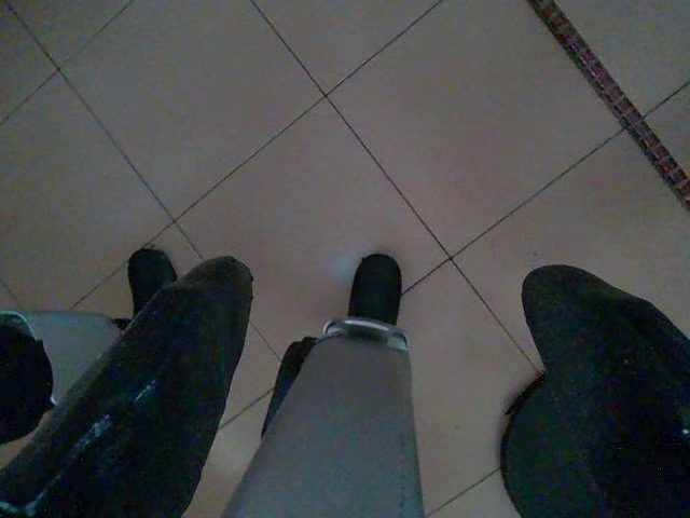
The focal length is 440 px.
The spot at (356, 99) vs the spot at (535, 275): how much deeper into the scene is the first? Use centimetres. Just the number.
54.7
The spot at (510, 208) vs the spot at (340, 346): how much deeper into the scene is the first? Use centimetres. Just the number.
35.7
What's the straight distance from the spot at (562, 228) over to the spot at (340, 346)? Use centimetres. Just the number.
48.1
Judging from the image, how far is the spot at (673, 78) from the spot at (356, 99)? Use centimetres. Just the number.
43.2
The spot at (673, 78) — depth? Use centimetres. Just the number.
59.1
